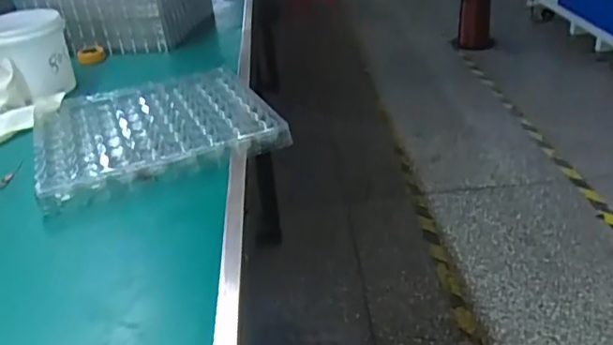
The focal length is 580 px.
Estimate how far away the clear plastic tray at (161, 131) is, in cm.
76.8
